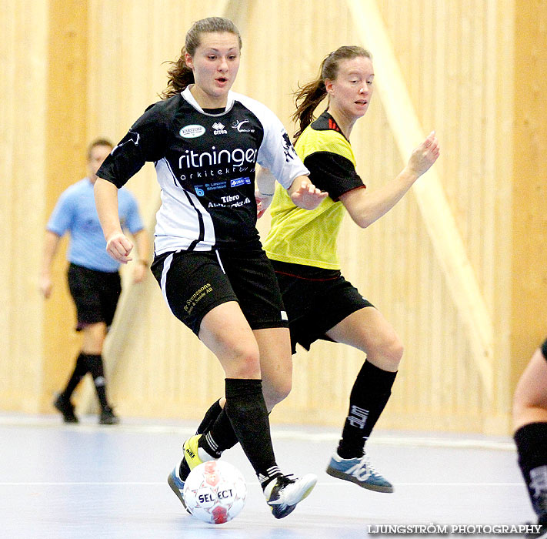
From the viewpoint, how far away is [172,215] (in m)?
8.54

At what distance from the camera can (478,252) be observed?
1648 cm

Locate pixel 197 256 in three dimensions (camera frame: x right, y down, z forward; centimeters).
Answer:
(-27, -5, 835)

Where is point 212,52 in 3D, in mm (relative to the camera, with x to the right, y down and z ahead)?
(-220, -783, 8453)

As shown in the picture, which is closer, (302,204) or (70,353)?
(302,204)

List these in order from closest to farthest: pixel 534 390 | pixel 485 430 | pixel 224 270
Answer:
pixel 534 390, pixel 224 270, pixel 485 430

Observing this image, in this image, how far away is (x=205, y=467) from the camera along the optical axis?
8234 millimetres

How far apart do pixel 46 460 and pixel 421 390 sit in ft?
17.3

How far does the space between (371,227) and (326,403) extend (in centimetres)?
144

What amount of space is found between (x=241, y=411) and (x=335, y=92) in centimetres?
220

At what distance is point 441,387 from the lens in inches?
658

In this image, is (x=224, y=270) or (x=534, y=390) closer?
(x=534, y=390)

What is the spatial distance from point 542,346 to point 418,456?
758 centimetres

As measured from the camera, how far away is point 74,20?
2084 cm

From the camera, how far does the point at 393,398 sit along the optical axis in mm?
17203

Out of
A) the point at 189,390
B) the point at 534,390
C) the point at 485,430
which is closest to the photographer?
the point at 534,390

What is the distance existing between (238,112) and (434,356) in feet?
27.2

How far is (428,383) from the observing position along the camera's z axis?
16.9 m

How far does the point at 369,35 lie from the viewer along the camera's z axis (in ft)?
57.4

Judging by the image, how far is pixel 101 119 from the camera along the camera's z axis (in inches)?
820

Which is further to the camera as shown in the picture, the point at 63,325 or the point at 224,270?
the point at 63,325

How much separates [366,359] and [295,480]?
6.17ft

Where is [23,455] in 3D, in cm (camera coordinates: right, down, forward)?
(-135, 100, 1264)
